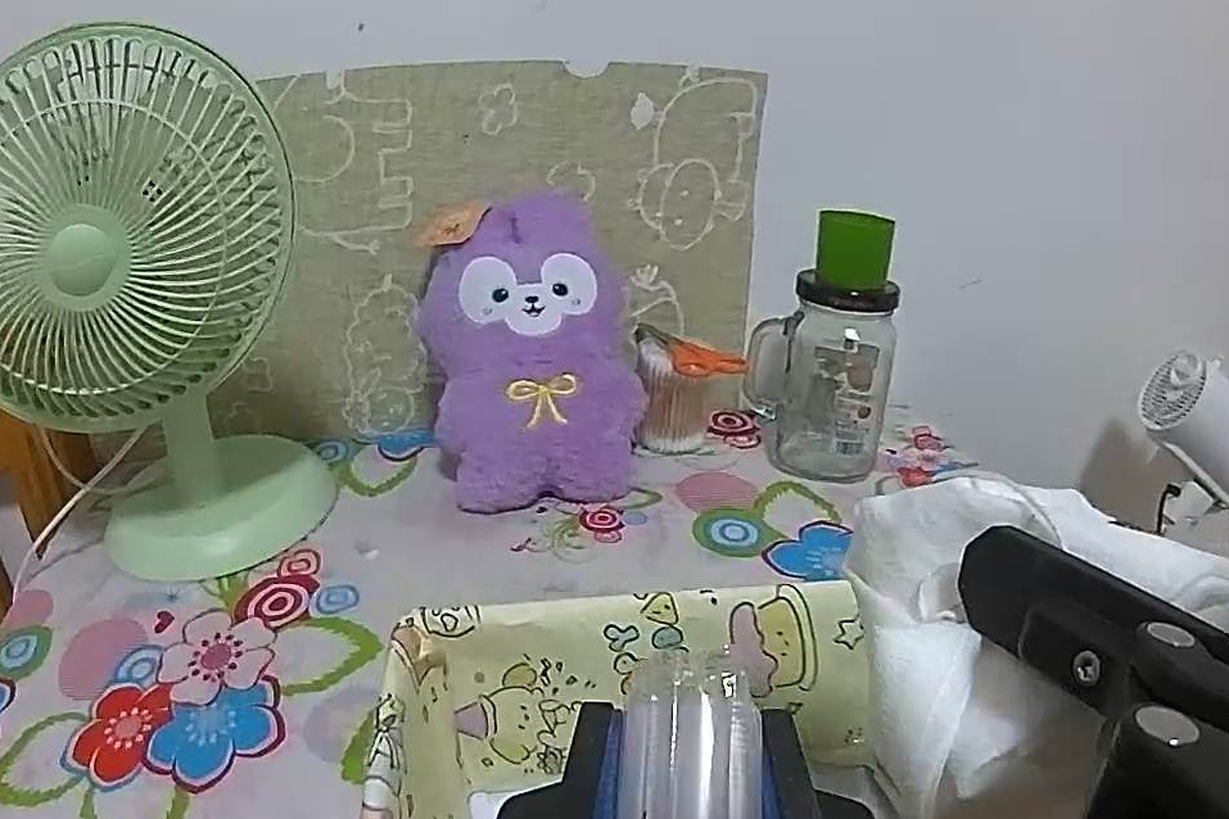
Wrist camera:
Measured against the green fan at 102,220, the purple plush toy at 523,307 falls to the right in the image.
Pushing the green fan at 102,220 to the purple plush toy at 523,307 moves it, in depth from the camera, farther
